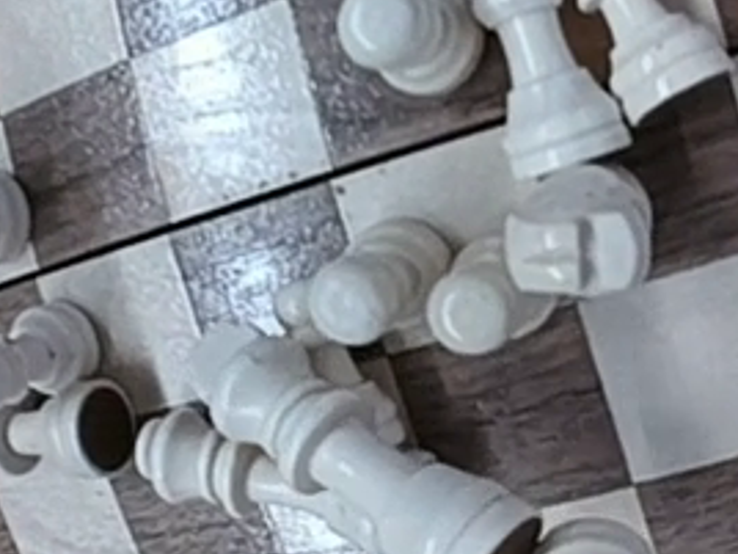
<question>how far apart the spot at pixel column 260, row 301 and the spot at pixel column 312, row 197
Measure in cm. Tell me briefly.</question>
<answer>Straight line: 1.9cm.</answer>
<question>What's the depth to the spot at pixel column 659, row 158? Measure in cm. Tell me briefly.</question>
<answer>12.7cm from the camera.</answer>
<question>What's the camera's distance to the spot at pixel column 312, row 197? Measure in cm. Tell me briefly.</question>
<answer>Looks like 14.4cm.</answer>
<question>distance from camera to the spot at pixel column 673, row 152? Measure in cm. Tell me briefly.</question>
<answer>Looks like 12.6cm.</answer>
<question>Distance of the spot at pixel column 659, row 158 relative to the spot at pixel column 557, row 343? Measure in cm. Tell me briefly.</question>
<answer>The distance is about 3.1cm.</answer>
